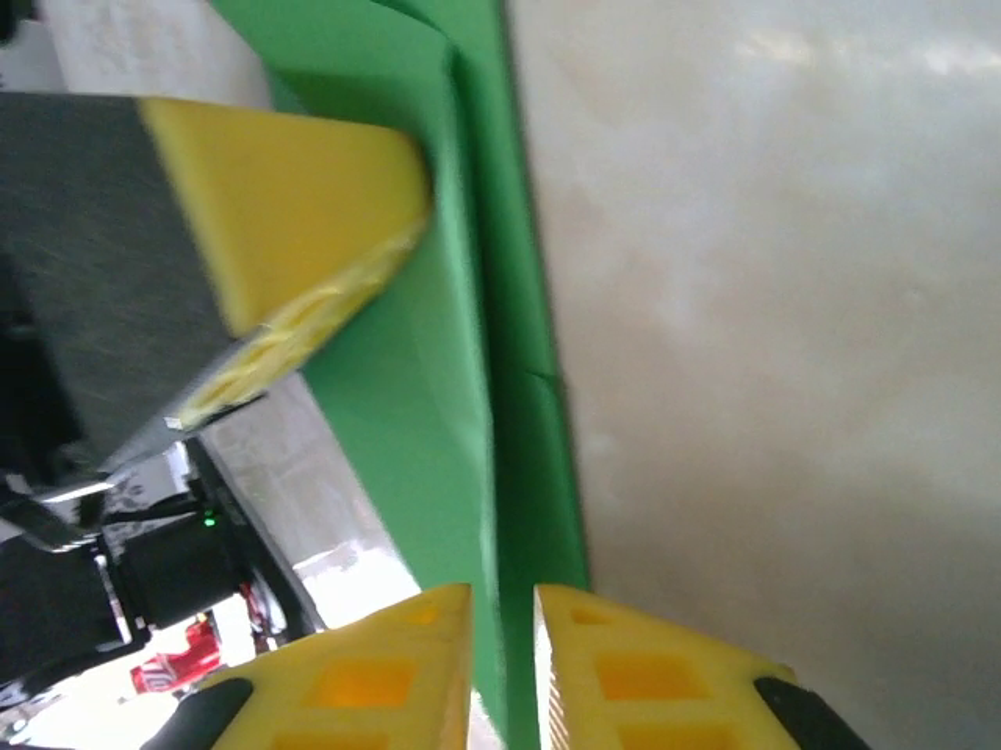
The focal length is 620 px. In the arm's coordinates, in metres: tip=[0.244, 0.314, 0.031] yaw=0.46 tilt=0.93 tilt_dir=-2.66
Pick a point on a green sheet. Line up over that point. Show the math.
Green sheet: at (474, 496)
Spot straight below the gripper: (602, 555)
Error right in the image ≈ -0.034 m
Error up in the image ≈ -0.006 m, after correcting for the viewing angle (in raw pixels, the point is above the landing spot)
Image right, in the arm's axes = (cos(yaw), sin(yaw)) = (cos(0.46), sin(0.46)) = (0.896, 0.444)
Image up, in the arm's axes = (-sin(yaw), cos(yaw)) = (-0.444, 0.896)
Move = error right × image right + error up × image up = -0.034 × (0.896, 0.444) + (-0.006) × (-0.444, 0.896) = (-0.028, -0.020) m
New position = tip + move = (0.244, 0.314) + (-0.028, -0.020) = (0.216, 0.294) m
Length of the move = √((-0.028)² + (-0.020)²) = 0.034 m
Lined up before the move (within 0.02 m)? 0.034 ≥ 0.02, so no
